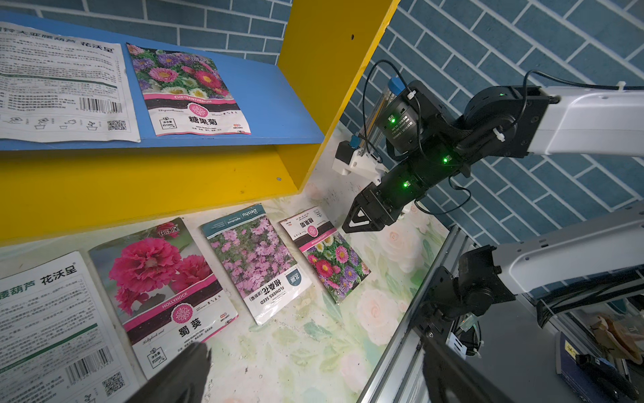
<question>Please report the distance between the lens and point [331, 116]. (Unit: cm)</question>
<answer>37.1cm.</answer>
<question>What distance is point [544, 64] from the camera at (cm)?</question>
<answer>46.9cm.</answer>
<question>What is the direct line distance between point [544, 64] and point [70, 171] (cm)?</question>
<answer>87.2cm.</answer>
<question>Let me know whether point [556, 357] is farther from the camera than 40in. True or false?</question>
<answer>False.</answer>
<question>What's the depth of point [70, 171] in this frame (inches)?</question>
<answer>12.7in.</answer>
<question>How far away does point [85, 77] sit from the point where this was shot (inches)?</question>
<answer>9.8in.</answer>
